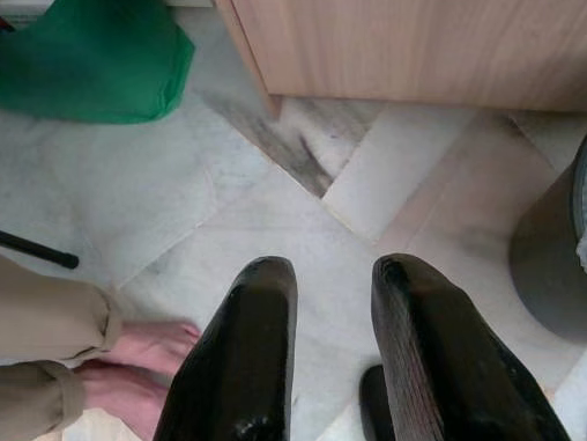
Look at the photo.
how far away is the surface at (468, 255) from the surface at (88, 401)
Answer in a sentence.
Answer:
The vector from the surface at (88, 401) to the surface at (468, 255) has a length of 22.3 inches.
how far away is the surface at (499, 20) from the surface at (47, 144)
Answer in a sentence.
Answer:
The vector from the surface at (47, 144) to the surface at (499, 20) has a length of 30.1 inches.
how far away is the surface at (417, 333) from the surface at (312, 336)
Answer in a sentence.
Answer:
The vector from the surface at (312, 336) to the surface at (417, 333) has a length of 24.8 inches.
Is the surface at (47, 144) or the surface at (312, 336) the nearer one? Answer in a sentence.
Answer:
Of the surface at (47, 144) and the surface at (312, 336), nearest the camera position is the surface at (312, 336).
